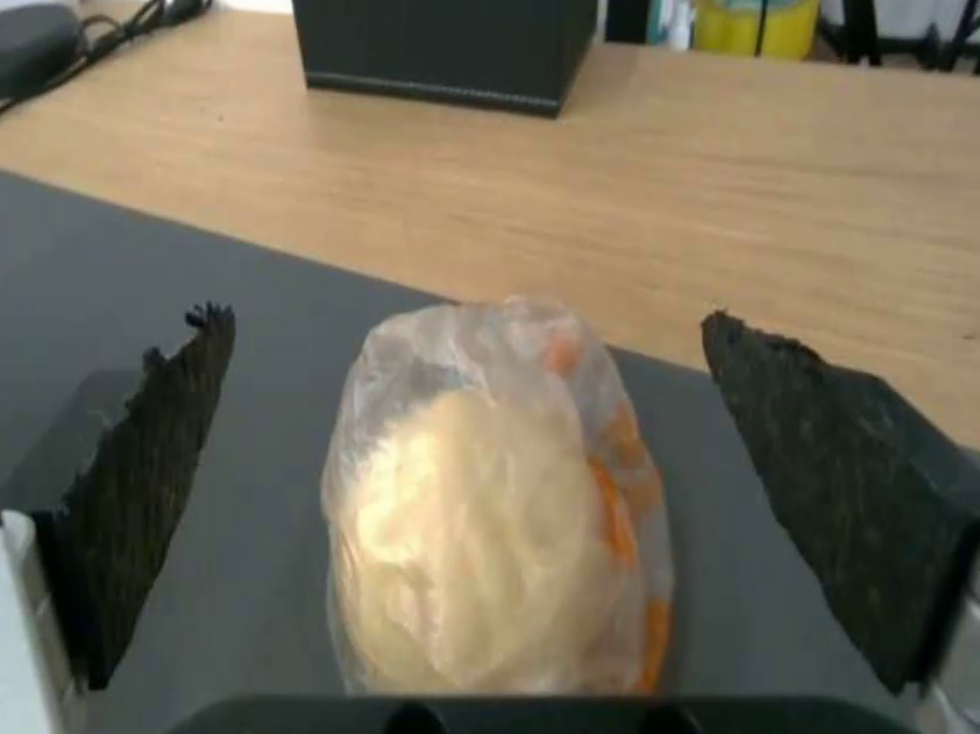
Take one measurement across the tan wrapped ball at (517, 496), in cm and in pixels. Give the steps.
Physical span: about 10.2 cm
Edge pixels: (321, 496), (664, 496)
Apparent span = 664 - 321 = 343 px
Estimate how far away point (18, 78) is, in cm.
51.6
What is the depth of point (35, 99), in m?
0.509
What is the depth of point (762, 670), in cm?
16.0
